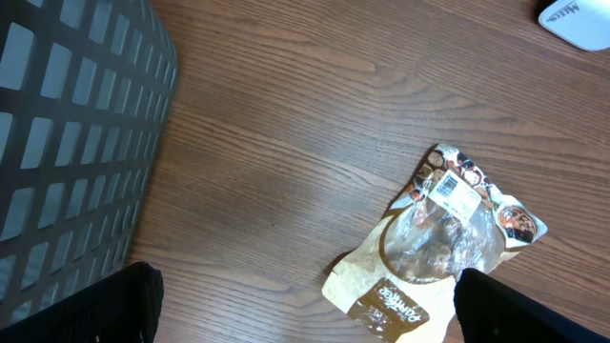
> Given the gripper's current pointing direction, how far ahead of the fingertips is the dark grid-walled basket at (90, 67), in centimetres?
Approx. 11.8cm.
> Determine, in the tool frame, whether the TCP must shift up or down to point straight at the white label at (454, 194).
Down.
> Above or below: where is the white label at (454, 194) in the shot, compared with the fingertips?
Above.
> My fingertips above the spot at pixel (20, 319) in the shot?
Yes.
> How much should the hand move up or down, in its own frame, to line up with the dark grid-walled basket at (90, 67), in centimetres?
4.8cm up.
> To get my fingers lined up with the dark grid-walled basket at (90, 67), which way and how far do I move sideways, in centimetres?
12.7cm to the left.
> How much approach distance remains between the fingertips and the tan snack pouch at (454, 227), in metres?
Approx. 0.212m.
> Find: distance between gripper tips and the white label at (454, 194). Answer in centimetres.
Approx. 30.3cm.
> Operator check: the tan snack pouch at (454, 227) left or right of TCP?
Right.
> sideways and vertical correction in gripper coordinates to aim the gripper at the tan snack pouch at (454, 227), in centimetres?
16.6cm to the right, 13.4cm down.
